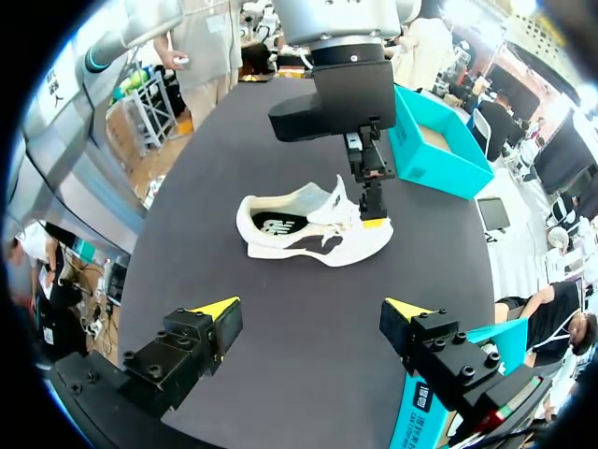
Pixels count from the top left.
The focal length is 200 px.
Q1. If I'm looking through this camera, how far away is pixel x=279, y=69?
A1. 154.2 centimeters

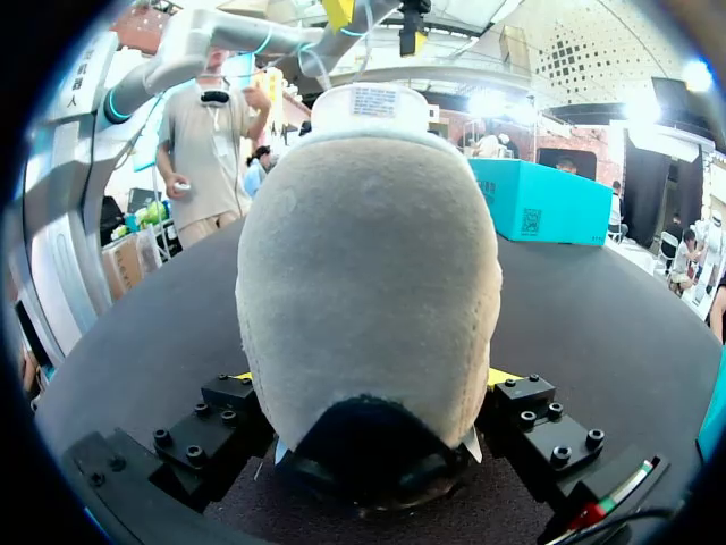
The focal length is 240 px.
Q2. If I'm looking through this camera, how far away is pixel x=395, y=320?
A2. 4.9 centimeters

